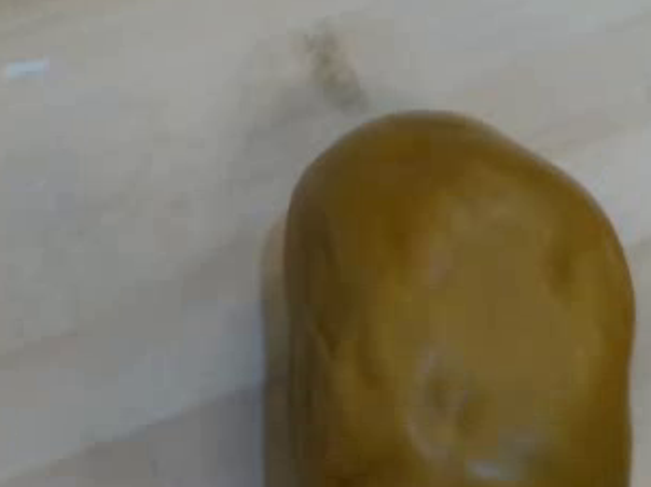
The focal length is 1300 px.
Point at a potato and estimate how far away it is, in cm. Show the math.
Location: (462, 315)
Endpoints: (289, 367), (628, 367)
Span in the image = 628 - 289 = 339 px
Actual span ≈ 5.8 cm
Depth = focal length × actual span / span in the image = 1300 × 5.8 / 339 = 22.2 cm
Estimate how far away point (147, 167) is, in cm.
27.4
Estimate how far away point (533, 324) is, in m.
0.213
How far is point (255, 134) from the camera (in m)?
0.279
